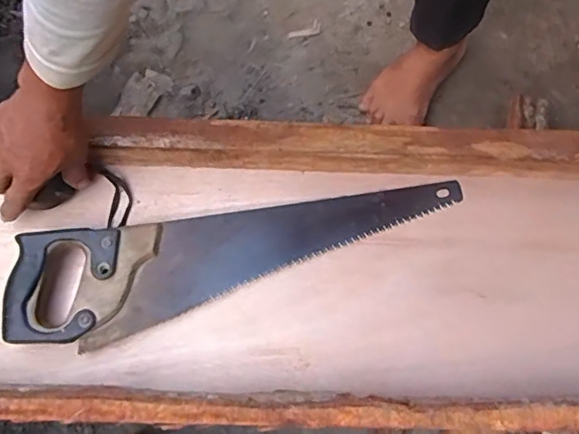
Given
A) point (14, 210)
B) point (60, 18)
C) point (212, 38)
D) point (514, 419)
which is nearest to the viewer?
point (60, 18)

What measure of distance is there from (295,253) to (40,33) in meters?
0.32

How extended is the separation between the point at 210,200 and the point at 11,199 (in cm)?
20.3

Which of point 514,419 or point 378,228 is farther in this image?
point 378,228

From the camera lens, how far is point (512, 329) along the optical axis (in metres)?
0.56

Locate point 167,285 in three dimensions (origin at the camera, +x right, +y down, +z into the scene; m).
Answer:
(-0.129, 0.073, 0.566)

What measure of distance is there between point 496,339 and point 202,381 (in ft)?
1.03

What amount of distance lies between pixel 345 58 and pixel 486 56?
23.0cm

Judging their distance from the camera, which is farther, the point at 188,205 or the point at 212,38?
the point at 212,38

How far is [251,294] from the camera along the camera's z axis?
0.59m

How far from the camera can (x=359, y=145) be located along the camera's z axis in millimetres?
570

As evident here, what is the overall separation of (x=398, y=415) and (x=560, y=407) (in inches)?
5.98

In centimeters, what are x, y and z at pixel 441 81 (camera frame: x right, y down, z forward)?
(23.6, -21.1, 81.3)

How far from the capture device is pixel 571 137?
1.870 feet

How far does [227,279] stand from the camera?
0.57 m

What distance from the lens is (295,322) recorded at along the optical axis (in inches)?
22.61

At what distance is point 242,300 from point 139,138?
0.21 meters

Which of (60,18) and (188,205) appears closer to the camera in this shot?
(60,18)

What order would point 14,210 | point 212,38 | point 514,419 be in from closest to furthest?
point 514,419 → point 14,210 → point 212,38

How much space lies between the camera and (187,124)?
1.865ft

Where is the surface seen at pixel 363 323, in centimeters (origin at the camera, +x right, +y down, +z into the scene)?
(8.0, 11.5, 56.9)

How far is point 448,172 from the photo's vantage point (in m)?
0.59

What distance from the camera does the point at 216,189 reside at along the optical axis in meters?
0.61
